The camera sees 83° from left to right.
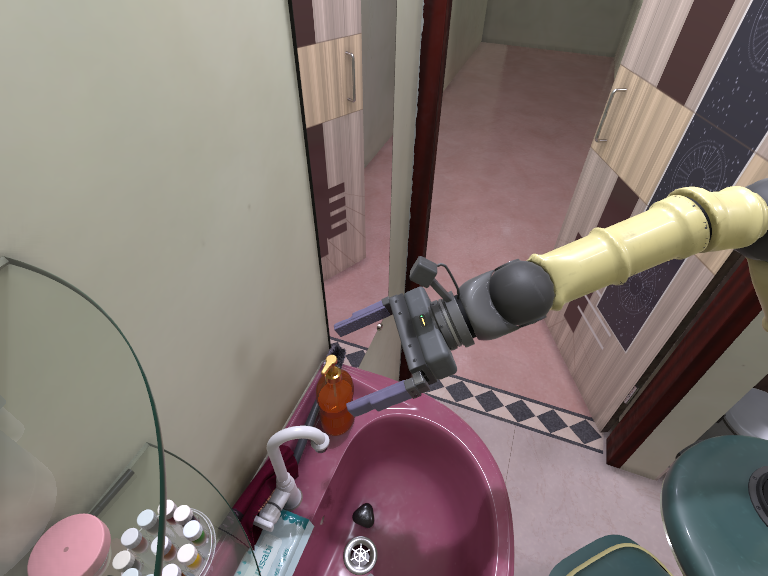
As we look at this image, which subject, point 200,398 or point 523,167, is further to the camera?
point 523,167

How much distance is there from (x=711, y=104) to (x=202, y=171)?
1317mm

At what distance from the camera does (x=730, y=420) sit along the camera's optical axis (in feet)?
4.654

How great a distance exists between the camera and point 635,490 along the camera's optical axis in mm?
1608

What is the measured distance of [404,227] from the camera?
1.229 m

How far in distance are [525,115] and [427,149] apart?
11.283 feet

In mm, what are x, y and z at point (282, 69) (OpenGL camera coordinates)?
(-115, 247, -493)

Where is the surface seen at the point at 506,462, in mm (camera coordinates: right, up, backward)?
(471, -671, -1678)

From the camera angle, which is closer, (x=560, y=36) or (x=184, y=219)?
(x=184, y=219)

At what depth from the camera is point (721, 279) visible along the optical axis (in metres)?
1.182

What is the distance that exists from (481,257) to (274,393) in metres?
2.041

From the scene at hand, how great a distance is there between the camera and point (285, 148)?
0.541 meters

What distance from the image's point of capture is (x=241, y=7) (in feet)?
1.337

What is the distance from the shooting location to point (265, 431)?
0.700 meters

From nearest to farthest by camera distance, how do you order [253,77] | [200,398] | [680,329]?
1. [253,77]
2. [200,398]
3. [680,329]

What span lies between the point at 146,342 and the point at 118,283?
0.071 meters

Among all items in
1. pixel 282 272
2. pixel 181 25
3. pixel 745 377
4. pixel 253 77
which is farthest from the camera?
pixel 745 377

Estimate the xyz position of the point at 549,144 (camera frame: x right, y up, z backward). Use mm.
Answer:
(1379, 1195, -3632)

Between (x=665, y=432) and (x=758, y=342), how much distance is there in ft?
1.571

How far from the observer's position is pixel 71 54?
0.908 feet

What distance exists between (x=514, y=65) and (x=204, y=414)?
560.6 cm

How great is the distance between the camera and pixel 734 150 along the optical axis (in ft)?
3.562
